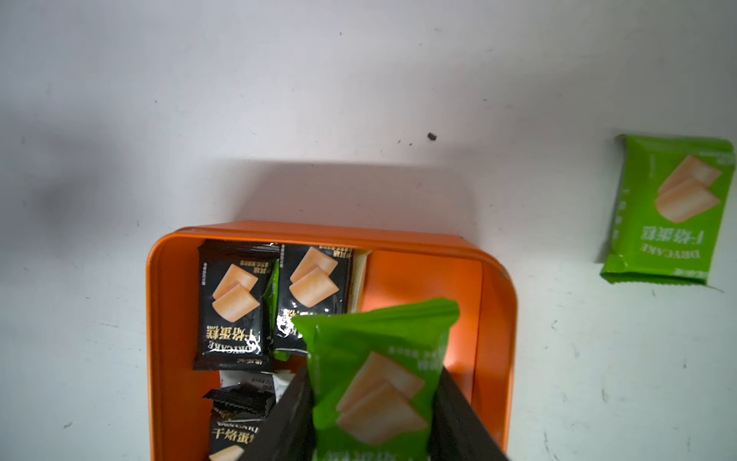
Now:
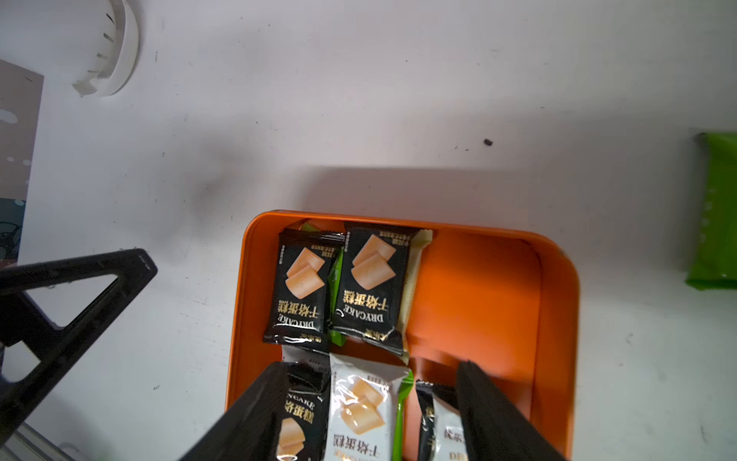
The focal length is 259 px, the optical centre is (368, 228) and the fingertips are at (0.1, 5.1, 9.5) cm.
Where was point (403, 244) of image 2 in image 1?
[345, 257]
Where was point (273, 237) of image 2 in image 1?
[191, 254]
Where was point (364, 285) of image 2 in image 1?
[305, 302]
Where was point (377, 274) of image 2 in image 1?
[319, 290]
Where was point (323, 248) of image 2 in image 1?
[254, 264]
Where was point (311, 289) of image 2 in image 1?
[244, 310]
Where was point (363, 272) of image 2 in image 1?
[303, 289]
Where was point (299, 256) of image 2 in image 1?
[226, 275]
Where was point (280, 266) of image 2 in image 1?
[204, 287]
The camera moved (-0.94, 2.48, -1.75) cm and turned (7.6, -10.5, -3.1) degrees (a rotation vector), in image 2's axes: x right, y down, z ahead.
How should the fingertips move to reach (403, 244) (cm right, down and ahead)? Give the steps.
Match in image 1: (345, 257)
Lens distortion: small
Without the rotation = (345, 257) rotated by (-7.6, 10.5, 3.1) degrees = (390, 293)
Shift in y = 293 - 244 = 49 px
Pixels from centre = 293 - 228 = 65 px
Depth = (focal length * move down - pixels from centre * move ahead) / shift = (259 * 2.48 - 65 * (-1.75)) / 49 = (642.32 - (-113.75)) / 49 = 756.07 / 49 = 15.4 cm
Right of the camera = (x - centre x) * depth / focal length = (403 - 368) * 15.4 / 259 = 2.1 cm
Down from the camera = (y - centre y) * depth / focal length = (244 - 228) * 15.4 / 259 = 1.0 cm
Offset = (right, down, depth) - fingertips = (2.1, 1.0, 15.4) - (0.1, 5.1, 9.5) = (2.0, -4.1, 5.9) cm
Between the fingers? no
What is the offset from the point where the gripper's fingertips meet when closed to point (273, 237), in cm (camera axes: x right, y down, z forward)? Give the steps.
Match in image 1: (191, 254)
Lens distortion: small
Without the rotation = (191, 254) rotated by (-7.6, 10.5, 3.1) degrees = (249, 277)
Shift in y = 277 - 237 = 40 px
Pixels from centre = 277 - 228 = 49 px
Depth = (focal length * move down - pixels from centre * move ahead) / shift = (259 * 2.48 - 49 * (-1.75)) / 40 = (642.32 - (-85.75)) / 40 = 728.07 / 40 = 18.2 cm
Right of the camera = (x - centre x) * depth / focal length = (273 - 368) * 18.2 / 259 = -6.7 cm
Down from the camera = (y - centre y) * depth / focal length = (237 - 228) * 18.2 / 259 = 0.6 cm
Offset = (right, down, depth) - fingertips = (-6.7, 0.6, 18.2) - (0.1, 5.1, 9.5) = (-6.8, -4.5, 8.7) cm
Between the fingers? no
